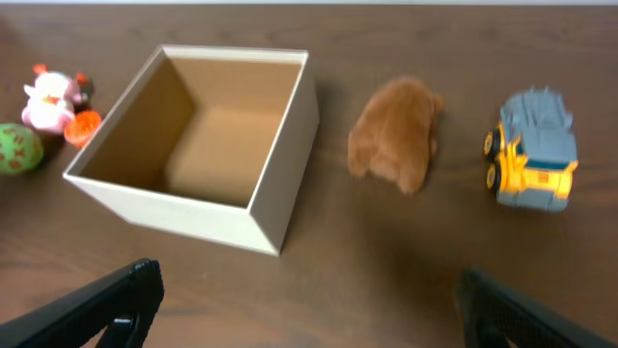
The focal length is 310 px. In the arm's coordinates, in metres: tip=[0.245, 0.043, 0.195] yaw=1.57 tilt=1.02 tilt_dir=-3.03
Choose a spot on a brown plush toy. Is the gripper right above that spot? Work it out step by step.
Brown plush toy: pixel (391, 139)
Going straight down, the gripper lands at: (348, 347)
Error right in the image ~ 0.054 m
Error up in the image ~ 0.164 m
Image right, in the arm's axes = (cos(yaw), sin(yaw)) = (cos(1.57), sin(1.57)) = (0.001, 1.000)
Image up, in the arm's axes = (-sin(yaw), cos(yaw)) = (-1.000, 0.001)
Move = error right * image right + error up * image up = 0.054 * (0.001, 1.000) + 0.164 * (-1.000, 0.001) = (-0.164, 0.054) m
Target = tip + move = (0.245, 0.043) + (-0.164, 0.054) = (0.081, 0.097) m
Distance to move = sqrt((-0.164)**2 + 0.054**2) = 0.173 m
Lined up (within 0.02 m)? 0.173 >= 0.02, so no
